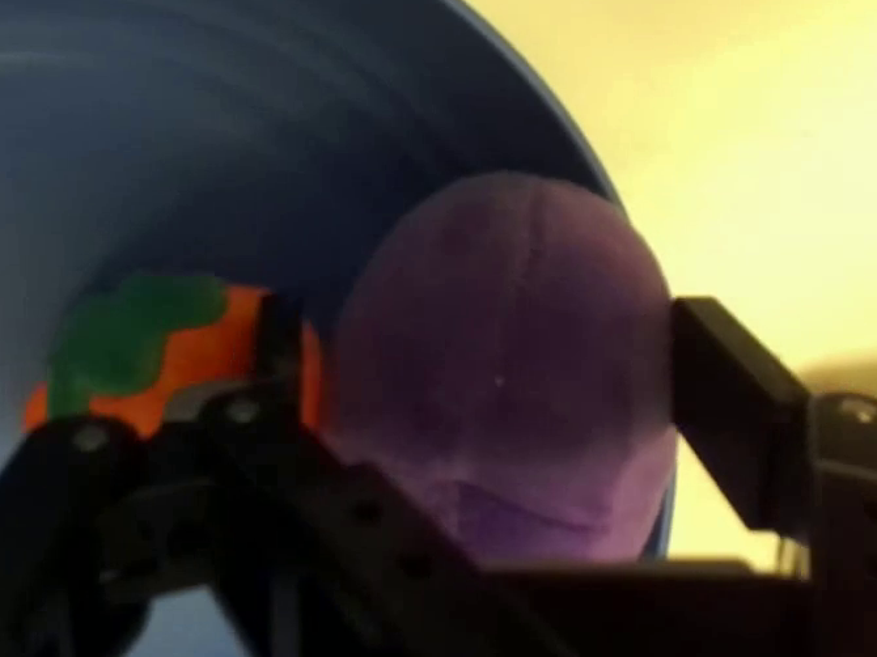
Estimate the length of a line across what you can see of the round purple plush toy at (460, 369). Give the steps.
Actual size ~ 5.8 cm
Opposite edges: (323, 369), (669, 369)
Size in pixels = 669 - 323 = 346 px
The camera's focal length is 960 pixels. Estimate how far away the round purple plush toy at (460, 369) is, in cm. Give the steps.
Distance = focal length * actual size / size in pixels = 960 * 5.8 / 346 = 16.1 cm
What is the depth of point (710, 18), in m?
0.213
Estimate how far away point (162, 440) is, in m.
0.124
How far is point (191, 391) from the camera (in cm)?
14.8
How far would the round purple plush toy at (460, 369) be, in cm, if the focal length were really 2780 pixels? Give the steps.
Distance = focal length * actual size / size in pixels = 2780 * 5.8 / 346 = 46.6 cm
